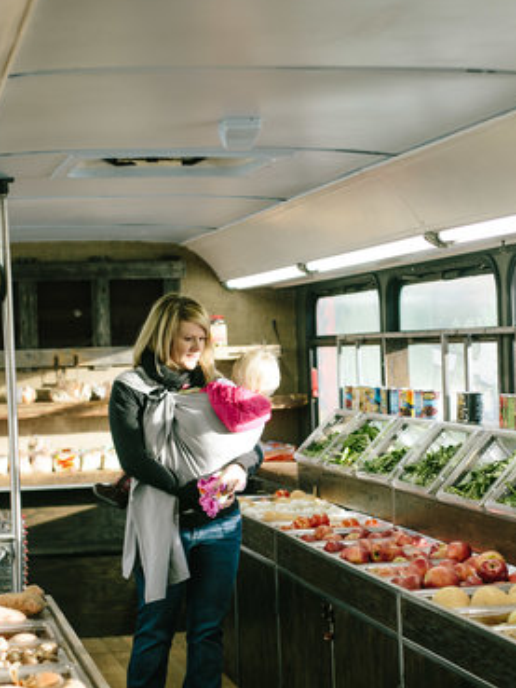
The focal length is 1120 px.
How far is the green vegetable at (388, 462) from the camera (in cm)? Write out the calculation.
Edges: (363, 471), (409, 447)
Real span ≈ 28.9 cm
Span in pixels = √((409 − 363)² + (471 − 447)²) = 52 px
Distance = focal length × real span / span in pixels = 1120 × 28.9 / 52 = 622.5 cm
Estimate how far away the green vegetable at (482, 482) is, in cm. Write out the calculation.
Edges: (501, 459), (466, 499)
Real span ≈ 25.2 cm
Span in pixels = √((501 − 466)² + (499 − 459)²) = 53 px
Distance = focal length × real span / span in pixels = 1120 × 25.2 / 53 = 532.5 cm
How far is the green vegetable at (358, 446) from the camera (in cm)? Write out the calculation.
Edges: (374, 420), (337, 465)
Real span ≈ 36.0 cm
Span in pixels = √((374 − 337)² + (465 − 420)²) = 58 px
Distance = focal length × real span / span in pixels = 1120 × 36.0 / 58 = 695.2 cm
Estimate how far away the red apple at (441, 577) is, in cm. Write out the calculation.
Edges: (423, 578), (459, 578)
Real span ≈ 14.5 cm
Span in pixels = 459 − 423 = 36 px
Distance = focal length × real span / span in pixels = 1120 × 14.5 / 36 = 451.1 cm
